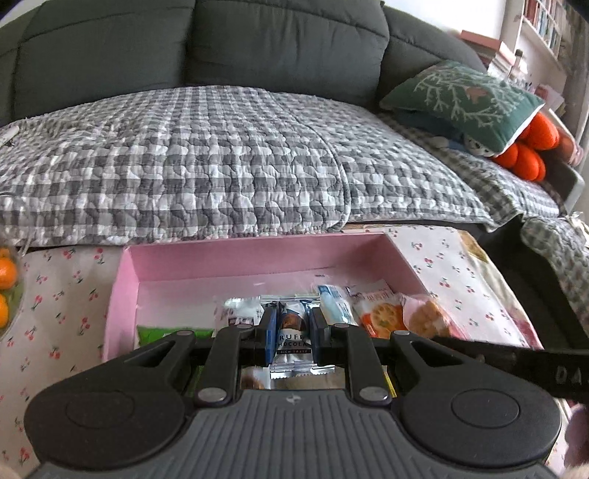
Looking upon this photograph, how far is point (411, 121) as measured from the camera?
2.179ft

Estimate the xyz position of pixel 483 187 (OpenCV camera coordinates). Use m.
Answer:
(0.402, -0.131, 0.462)

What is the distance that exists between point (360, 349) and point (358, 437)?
0.04 m

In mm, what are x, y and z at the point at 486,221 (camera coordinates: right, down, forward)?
(348, -52, 397)

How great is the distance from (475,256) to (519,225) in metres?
0.26

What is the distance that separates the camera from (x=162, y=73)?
21.24 inches

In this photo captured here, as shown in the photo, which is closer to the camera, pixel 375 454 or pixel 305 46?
pixel 375 454

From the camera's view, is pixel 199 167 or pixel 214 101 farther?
pixel 214 101

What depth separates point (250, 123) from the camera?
1.214 feet

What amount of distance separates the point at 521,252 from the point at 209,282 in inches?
24.95

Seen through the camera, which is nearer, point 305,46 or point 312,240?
point 312,240

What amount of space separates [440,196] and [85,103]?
83.0 cm

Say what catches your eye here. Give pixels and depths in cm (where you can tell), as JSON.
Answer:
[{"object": "checked quilt", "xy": [221, 158], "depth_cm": 28.6}, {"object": "green cushion", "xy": [464, 96], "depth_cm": 50.1}, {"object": "blue-white packet", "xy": [333, 304], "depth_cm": 21.1}, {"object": "orange cracker packet", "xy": [381, 315], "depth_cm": 22.9}, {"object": "silver truffle chocolate packet", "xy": [293, 341], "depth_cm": 13.0}, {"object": "green packet", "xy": [162, 332]}]

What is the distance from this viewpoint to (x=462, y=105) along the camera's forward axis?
1.650 feet

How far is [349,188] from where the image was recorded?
1.069 ft

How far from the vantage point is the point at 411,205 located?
34.8cm

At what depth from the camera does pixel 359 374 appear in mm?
69

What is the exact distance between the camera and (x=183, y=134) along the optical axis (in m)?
0.30
